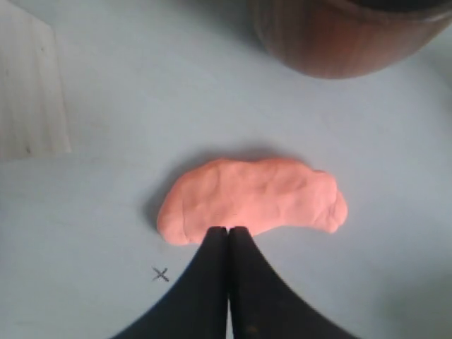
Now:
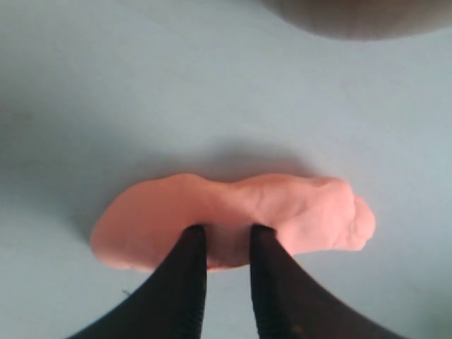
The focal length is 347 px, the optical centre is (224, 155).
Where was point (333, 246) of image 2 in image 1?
[316, 222]
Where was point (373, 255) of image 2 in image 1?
[346, 237]
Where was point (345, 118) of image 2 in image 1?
[325, 132]
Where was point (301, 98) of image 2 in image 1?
[294, 117]
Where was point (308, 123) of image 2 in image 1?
[299, 135]
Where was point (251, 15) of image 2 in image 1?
[263, 61]
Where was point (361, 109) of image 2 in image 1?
[336, 127]
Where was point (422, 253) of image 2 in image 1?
[382, 237]
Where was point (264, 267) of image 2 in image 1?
on the gripper
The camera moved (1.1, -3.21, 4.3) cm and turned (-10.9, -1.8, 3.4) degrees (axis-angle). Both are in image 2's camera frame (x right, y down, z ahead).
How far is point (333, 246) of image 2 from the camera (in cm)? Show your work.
In image 1: (316, 222)
Lens distortion: small
With the camera's turn undone = (316, 222) rotated by (10.9, 1.8, -3.4) degrees = (328, 150)
Shift in y = 150 − 246 = -96 px
Pixels from centre = 150 − 155 = -5 px
Depth = (focal length × move down − pixels from centre × move ahead) / shift = (347 × (-3.21) − (-5) × 4.3) / (-96) = (-1113.87 − (-21.5)) / (-96) = -1092.37 / (-96) = 11.4 cm
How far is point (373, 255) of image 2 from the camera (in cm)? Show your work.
In image 1: (346, 237)
Lens distortion: small
With the camera's turn undone = (346, 237) rotated by (10.9, 1.8, -3.4) degrees = (358, 163)
Shift in y = 163 − 255 = -92 px
Pixels from centre = 163 − 155 = 8 px
Depth = (focal length × move down − pixels from centre × move ahead) / shift = (347 × (-3.21) − 8 × 4.3) / (-92) = (-1113.87 − 34.4) / (-92) = -1148.27 / (-92) = 12.5 cm
